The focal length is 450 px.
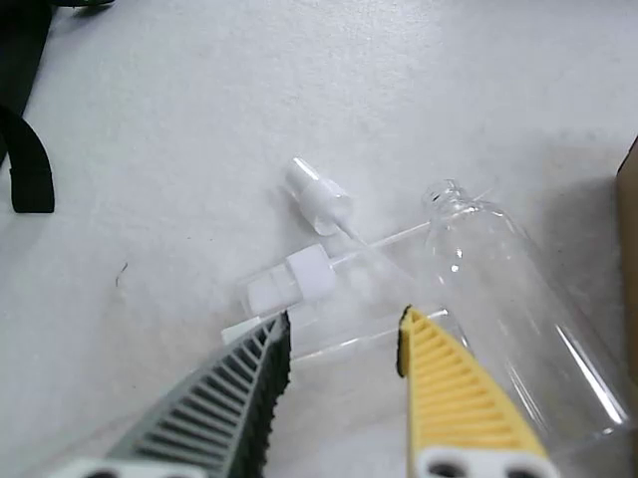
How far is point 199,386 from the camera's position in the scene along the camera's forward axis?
0.10m

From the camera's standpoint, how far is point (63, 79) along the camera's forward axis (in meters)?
0.32

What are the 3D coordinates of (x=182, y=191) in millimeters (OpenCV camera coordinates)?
(-77, -28, 254)

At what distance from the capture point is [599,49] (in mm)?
280

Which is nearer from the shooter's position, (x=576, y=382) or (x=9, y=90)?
(x=576, y=382)

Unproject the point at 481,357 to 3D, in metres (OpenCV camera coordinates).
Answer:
(0.067, 0.048, 0.186)

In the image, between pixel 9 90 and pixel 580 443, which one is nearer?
pixel 580 443

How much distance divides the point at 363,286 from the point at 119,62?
0.835 feet

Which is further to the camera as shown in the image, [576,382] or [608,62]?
[608,62]

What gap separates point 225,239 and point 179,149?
0.08 m

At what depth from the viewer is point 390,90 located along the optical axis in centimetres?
28.2

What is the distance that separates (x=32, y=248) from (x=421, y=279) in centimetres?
20.6

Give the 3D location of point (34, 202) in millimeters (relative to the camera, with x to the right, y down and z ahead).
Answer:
(-161, -21, 255)

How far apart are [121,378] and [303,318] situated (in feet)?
0.28

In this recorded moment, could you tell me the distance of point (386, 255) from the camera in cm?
21.7

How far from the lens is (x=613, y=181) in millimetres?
225

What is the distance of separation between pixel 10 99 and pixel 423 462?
1.112 ft

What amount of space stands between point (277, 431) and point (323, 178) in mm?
127

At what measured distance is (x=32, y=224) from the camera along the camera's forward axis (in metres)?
0.25

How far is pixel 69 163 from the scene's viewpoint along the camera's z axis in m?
0.28

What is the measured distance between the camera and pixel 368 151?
0.26 m
